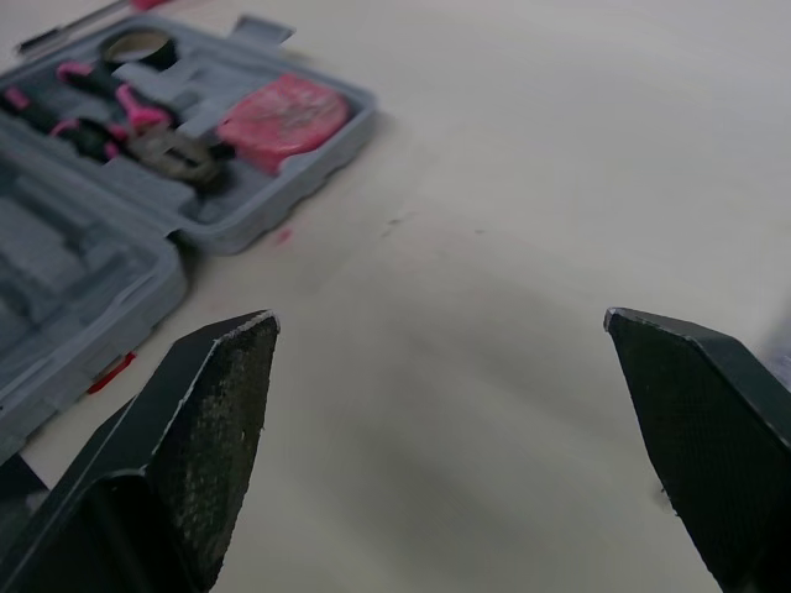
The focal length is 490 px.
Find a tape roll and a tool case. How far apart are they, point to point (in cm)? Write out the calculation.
Tape roll: at (150, 46), depth ≈ 30.9 cm
Tool case: at (92, 277), depth ≈ 19.7 cm
Difference across the image ≈ 15.7 cm
Depth difference = 30.9 − 19.7 = 11.2 cm
Total distance = √(difference across the image² + depth difference²) = √(15.7² + 11.2²) = 19.3 cm
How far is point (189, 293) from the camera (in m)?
0.20
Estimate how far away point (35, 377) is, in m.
0.16
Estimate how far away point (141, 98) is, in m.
0.26
